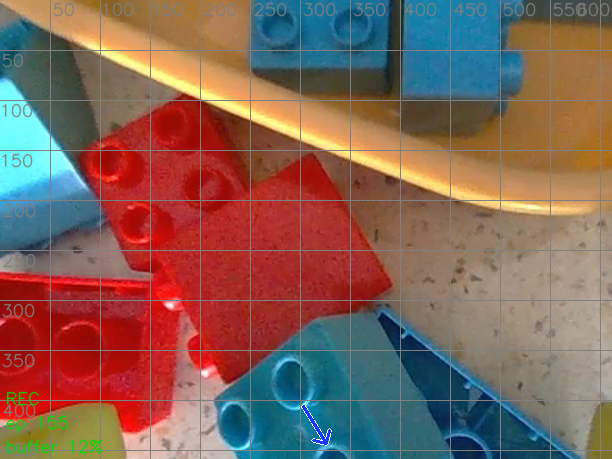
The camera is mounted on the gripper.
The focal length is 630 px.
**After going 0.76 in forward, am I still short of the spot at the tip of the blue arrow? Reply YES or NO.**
NO

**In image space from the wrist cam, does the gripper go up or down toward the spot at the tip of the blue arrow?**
Down in the wrist-cam view.

